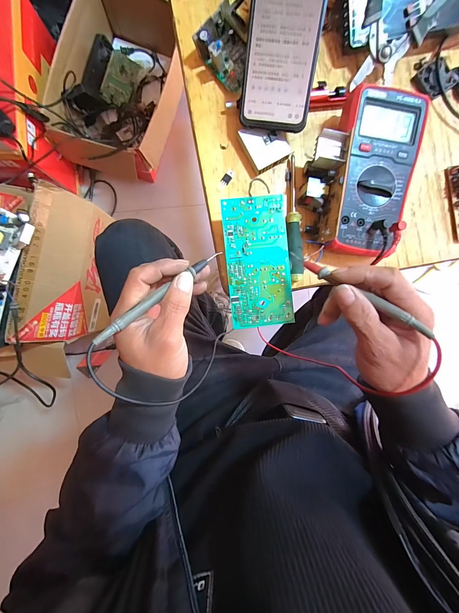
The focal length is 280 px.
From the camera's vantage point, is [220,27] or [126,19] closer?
[220,27]

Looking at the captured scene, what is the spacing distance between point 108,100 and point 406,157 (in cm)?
84.5

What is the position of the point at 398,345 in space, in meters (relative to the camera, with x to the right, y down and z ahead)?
(0.147, 0.034, 0.241)

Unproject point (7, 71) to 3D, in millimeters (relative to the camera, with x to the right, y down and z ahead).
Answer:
(-468, -495, 586)

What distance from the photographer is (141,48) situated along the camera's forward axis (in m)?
0.826

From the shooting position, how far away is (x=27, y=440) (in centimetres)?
86.4

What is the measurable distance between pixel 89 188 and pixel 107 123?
0.193 metres

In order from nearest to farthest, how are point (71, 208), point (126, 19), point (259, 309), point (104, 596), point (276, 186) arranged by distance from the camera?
1. point (104, 596)
2. point (259, 309)
3. point (276, 186)
4. point (71, 208)
5. point (126, 19)

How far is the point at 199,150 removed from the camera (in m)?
0.350

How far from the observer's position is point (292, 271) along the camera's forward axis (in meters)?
0.344

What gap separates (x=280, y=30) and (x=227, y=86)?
3.02 inches

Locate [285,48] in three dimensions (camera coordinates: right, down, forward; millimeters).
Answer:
(60, -276, 298)

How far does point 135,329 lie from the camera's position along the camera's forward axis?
0.818 feet

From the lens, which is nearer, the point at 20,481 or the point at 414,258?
the point at 414,258

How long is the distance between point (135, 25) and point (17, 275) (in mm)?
812

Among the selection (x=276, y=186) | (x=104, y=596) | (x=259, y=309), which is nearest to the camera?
(x=104, y=596)

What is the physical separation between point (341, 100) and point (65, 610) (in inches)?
21.65

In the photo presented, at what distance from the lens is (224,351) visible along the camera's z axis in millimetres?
475

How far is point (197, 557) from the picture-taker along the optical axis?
227 millimetres

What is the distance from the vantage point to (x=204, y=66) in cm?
34.2

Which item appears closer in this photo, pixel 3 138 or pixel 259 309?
pixel 259 309

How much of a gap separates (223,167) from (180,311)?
211mm

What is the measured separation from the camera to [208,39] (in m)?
0.314
